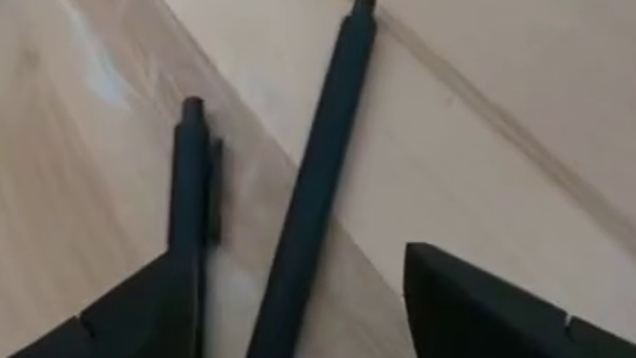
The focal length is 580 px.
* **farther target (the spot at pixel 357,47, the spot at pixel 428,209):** spot at pixel 357,47
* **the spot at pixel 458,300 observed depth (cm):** 9
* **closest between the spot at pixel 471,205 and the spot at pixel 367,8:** spot at pixel 471,205
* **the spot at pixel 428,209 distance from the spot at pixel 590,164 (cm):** 3
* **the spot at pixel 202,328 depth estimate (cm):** 13
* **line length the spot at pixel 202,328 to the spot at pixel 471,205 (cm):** 7
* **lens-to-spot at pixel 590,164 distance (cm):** 13
